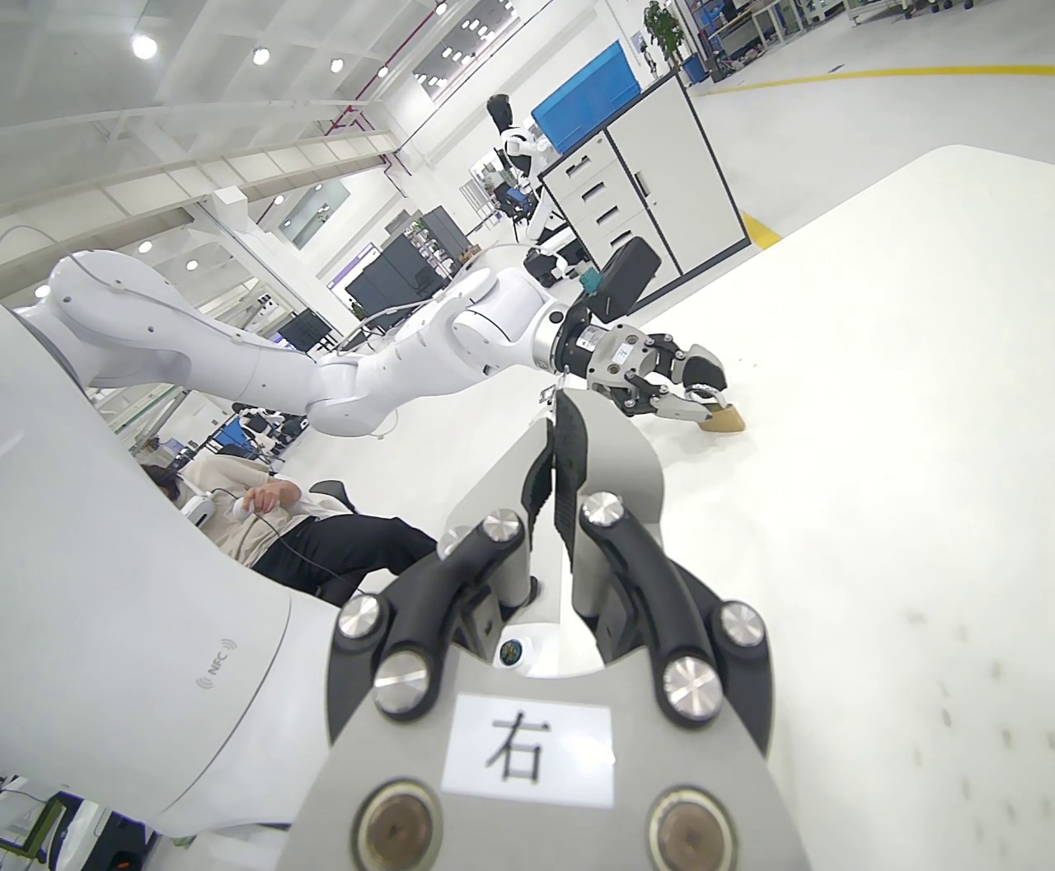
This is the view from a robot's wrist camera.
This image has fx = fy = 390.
In the real scene, the blue panel at (586, 89) and the grey cabinet at (660, 189) are separated by 56 cm, point to point.
Edge to edge, the blue panel at (586, 89) spans 23 cm.
Between the grey cabinet at (660, 189) and the blue panel at (586, 89), the more distant from the lens is the grey cabinet.
Measured end to end, the blue panel at (586, 89) is approximately 44 cm.
